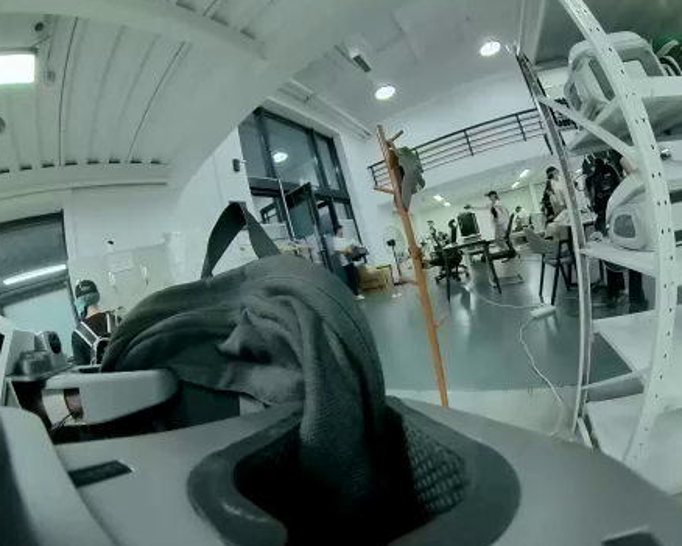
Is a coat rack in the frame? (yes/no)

yes

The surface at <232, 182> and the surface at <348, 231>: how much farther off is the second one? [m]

Approximately 2.89 m.

